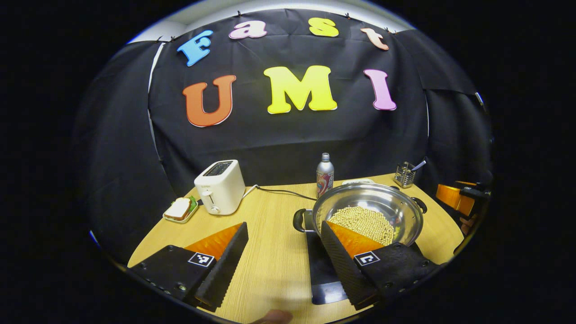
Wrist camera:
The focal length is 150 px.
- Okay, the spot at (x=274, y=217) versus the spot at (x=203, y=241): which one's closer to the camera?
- Should be the spot at (x=203, y=241).
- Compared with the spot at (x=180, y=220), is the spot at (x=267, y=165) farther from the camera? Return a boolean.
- True
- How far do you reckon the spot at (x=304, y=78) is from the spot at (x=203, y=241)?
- Looks like 29.4 inches.
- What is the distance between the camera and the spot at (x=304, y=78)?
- The camera is 22.7 inches from the spot at (x=304, y=78).
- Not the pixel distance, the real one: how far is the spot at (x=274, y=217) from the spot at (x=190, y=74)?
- Around 35.1 inches, point to point.
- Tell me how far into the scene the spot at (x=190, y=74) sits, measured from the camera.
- Estimated at 19.4 inches.
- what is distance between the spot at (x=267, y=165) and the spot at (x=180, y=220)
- I'd say 20.1 inches.
